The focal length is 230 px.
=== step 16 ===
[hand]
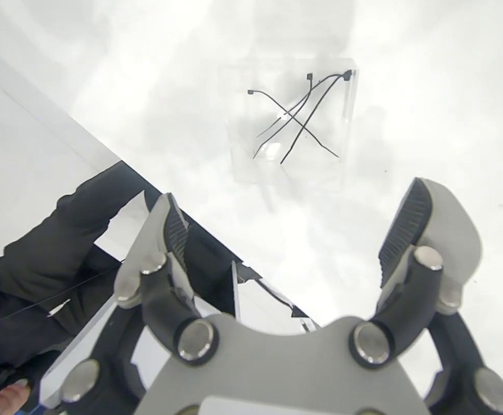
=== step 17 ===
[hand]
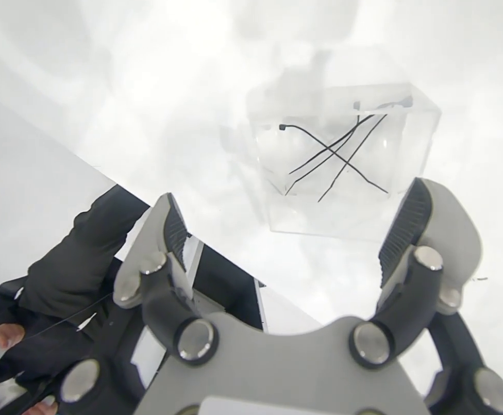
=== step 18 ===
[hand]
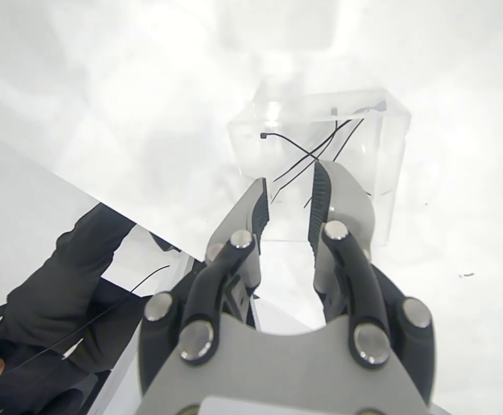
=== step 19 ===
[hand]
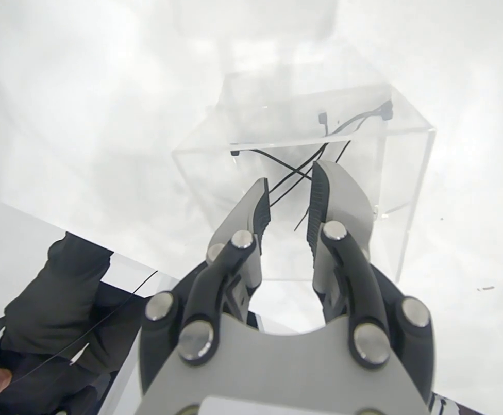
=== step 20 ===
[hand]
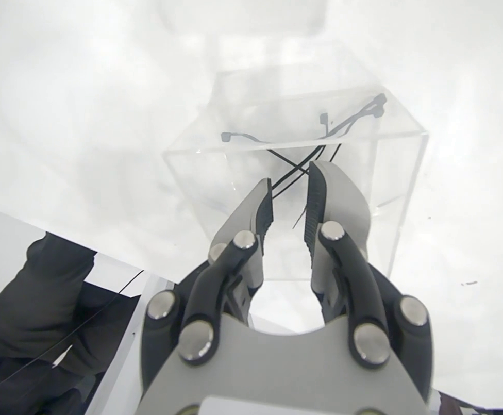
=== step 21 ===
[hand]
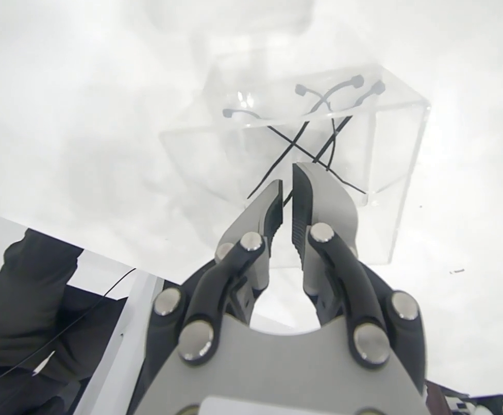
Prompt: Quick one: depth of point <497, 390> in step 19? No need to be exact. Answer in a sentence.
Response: The camera is separated from point <497, 390> in step 19 by 13 in.

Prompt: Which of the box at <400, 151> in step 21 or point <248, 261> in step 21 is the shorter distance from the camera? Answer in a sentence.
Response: Checking the box at <400, 151> in step 21 against point <248, 261> in step 21, the one with less depth is point <248, 261> in step 21.

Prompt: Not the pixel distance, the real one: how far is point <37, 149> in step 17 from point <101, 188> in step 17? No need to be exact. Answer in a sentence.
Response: Measured in 3D, the distance from point <37, 149> in step 17 to point <101, 188> in step 17 is 14 in.

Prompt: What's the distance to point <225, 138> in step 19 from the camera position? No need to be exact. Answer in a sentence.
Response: Looking through the camera, point <225, 138> in step 19 is about 5 in away.

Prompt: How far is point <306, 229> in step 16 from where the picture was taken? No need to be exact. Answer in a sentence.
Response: The image puts point <306, 229> in step 16 at a depth of 10 in.

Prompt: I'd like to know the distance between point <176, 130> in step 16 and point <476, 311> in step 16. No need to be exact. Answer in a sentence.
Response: In the real scene, point <176, 130> in step 16 and point <476, 311> in step 16 are separated by 15 in, point to point.

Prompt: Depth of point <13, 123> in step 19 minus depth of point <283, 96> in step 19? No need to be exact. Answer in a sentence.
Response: Seen from the camera, point <13, 123> in step 19 lies further off than point <283, 96> in step 19 by about 2 in.

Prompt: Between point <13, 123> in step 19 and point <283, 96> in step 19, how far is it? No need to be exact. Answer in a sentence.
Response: A straight line from point <283, 96> in step 19 to point <13, 123> in step 19 would be 6 in long.

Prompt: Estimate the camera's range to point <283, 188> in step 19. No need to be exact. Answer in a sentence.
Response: The image puts point <283, 188> in step 19 at a depth of 6 in.

